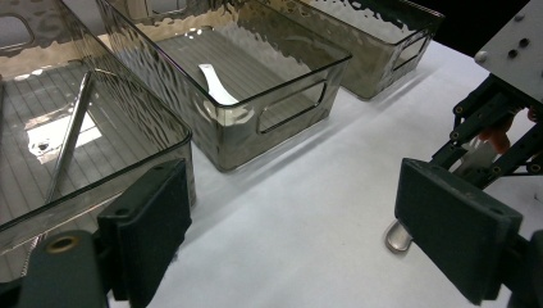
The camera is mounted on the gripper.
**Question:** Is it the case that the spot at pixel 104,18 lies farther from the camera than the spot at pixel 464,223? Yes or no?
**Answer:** Yes

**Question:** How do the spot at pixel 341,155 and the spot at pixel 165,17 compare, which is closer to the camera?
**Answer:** The spot at pixel 341,155

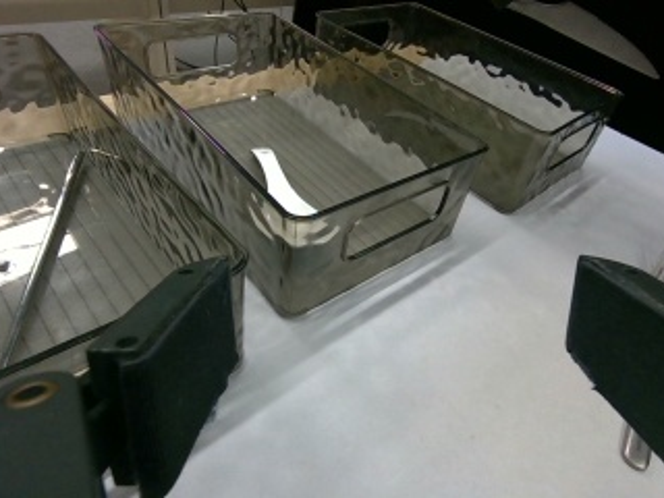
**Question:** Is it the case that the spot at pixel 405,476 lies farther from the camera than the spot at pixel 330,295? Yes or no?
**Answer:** No

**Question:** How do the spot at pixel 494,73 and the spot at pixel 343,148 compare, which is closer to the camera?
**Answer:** The spot at pixel 343,148

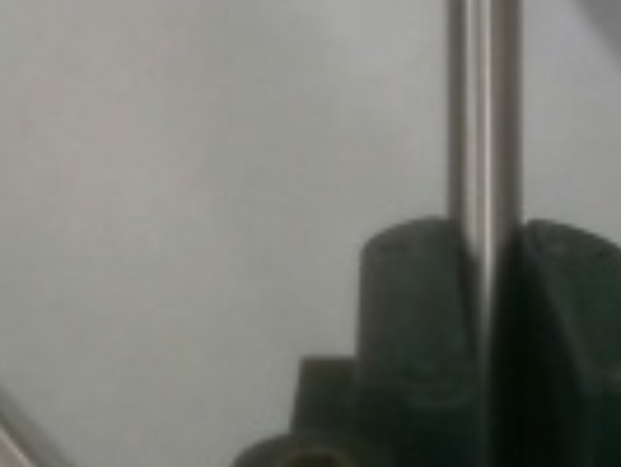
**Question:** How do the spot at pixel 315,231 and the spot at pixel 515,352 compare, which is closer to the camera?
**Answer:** The spot at pixel 515,352

